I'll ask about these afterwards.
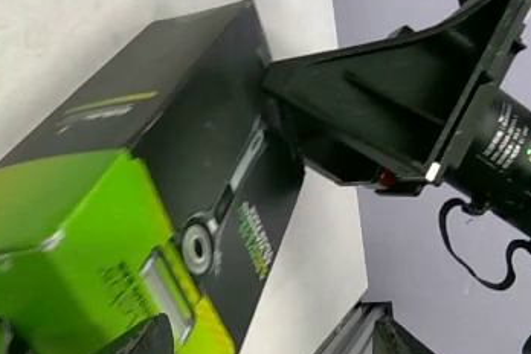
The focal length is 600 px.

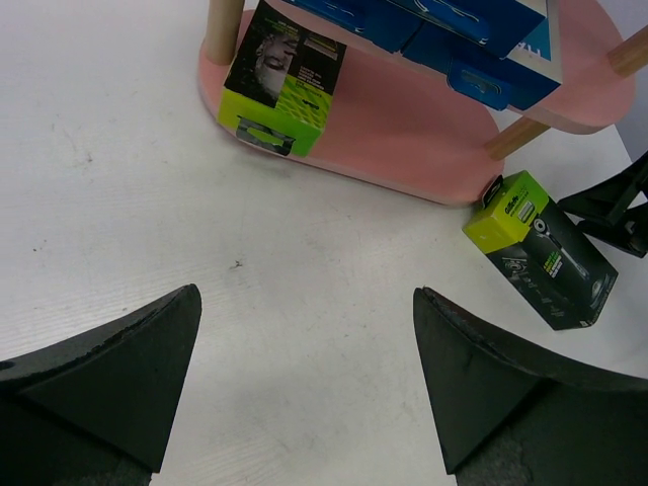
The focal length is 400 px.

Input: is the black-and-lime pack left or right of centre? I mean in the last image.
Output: right
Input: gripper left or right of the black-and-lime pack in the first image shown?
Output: right
